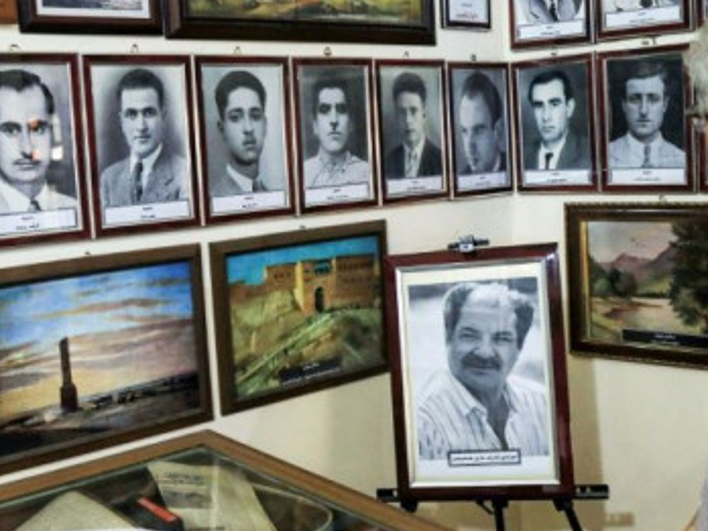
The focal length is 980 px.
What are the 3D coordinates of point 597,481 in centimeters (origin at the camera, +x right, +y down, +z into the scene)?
(75, 67, 303)

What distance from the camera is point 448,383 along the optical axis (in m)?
2.48

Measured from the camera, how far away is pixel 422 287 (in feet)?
8.16

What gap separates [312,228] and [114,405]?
0.70 meters

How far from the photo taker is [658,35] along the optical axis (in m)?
2.71

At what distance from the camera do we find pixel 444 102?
2876 mm

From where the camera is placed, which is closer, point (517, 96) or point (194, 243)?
point (194, 243)

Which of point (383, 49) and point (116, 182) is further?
point (383, 49)

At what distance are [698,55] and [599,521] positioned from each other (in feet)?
6.64

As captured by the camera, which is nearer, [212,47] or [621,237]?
[212,47]

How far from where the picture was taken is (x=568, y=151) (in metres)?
2.96

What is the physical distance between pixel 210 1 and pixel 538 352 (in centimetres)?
117

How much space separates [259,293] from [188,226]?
0.88ft

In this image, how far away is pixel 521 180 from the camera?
307 cm

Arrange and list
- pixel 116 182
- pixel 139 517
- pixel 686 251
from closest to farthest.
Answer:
1. pixel 139 517
2. pixel 116 182
3. pixel 686 251

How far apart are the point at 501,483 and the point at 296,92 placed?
43.6 inches

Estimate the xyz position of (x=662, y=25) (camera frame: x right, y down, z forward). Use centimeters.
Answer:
(84, -66, 269)

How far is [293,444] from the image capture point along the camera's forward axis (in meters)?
2.55

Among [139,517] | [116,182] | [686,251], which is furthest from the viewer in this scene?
[686,251]

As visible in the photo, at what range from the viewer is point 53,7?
2027 mm

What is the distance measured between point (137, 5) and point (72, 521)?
44.0 inches

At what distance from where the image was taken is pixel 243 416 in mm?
2422

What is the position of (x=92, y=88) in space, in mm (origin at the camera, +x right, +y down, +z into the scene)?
(-563, -381, 2096)
